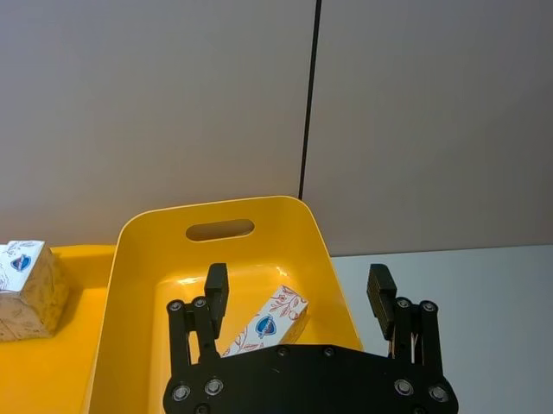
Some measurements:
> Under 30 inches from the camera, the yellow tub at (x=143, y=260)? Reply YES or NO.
YES
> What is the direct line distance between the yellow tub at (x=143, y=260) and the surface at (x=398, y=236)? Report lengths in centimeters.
32.6
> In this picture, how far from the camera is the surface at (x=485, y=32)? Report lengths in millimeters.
270
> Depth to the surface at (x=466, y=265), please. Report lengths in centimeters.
47.3
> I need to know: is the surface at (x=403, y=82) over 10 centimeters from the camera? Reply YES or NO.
YES
